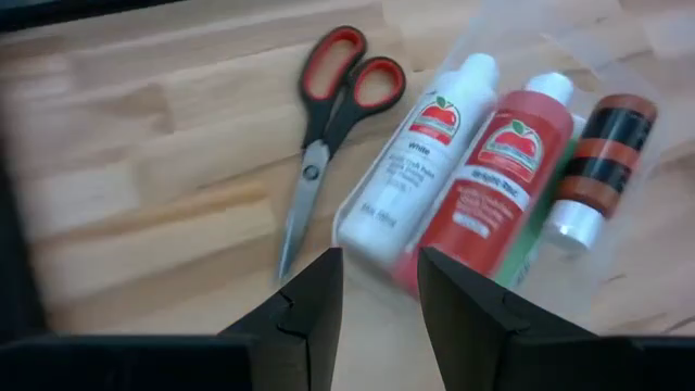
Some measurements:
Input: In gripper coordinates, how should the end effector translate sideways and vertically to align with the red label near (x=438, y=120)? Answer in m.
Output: Shift 0.040 metres right and 0.029 metres up.
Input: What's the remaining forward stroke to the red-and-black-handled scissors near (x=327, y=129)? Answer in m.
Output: Estimated 0.164 metres.
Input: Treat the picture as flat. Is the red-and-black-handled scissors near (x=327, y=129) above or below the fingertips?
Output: In the picture, the red-and-black-handled scissors near (x=327, y=129) is above the fingertips.
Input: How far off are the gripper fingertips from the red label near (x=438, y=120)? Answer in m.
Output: Distance is 0.121 metres.
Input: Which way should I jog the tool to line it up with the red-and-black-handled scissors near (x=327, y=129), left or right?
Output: That's left.
